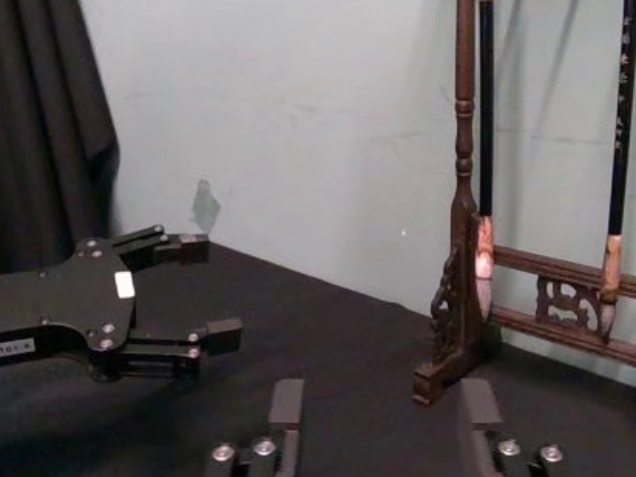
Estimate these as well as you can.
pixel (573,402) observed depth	42 centimetres
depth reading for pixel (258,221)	72 centimetres
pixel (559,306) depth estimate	39 centimetres
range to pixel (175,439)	42 centimetres
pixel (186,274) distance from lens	71 centimetres
